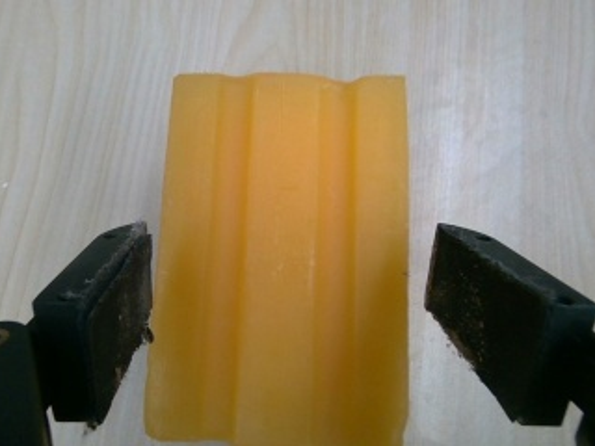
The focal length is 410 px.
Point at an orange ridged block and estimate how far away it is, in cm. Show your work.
Position in the image: (283, 251)
Endpoints: (158, 259), (408, 259)
Size in pixels = 408 - 158 = 250 px
Real size ~ 6.8 cm
Depth = focal length * real size / size in pixels = 410 * 6.8 / 250 = 11.2 cm
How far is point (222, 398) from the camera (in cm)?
10.7
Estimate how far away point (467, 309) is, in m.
0.085
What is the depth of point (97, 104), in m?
0.220
